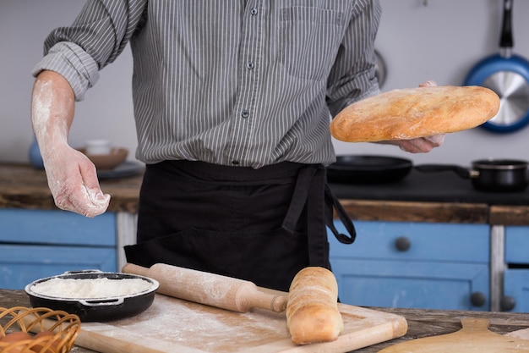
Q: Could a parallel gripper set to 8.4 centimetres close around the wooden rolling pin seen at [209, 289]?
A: Yes
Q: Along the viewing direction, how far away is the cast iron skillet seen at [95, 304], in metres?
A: Approximately 1.908 metres
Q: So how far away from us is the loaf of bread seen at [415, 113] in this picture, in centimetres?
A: Approximately 202.7 centimetres
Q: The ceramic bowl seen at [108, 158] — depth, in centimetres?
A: Approximately 345.1 centimetres
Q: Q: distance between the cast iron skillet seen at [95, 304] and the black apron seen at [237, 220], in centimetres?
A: Approximately 49.0 centimetres
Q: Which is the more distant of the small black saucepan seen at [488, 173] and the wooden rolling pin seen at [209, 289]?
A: The small black saucepan
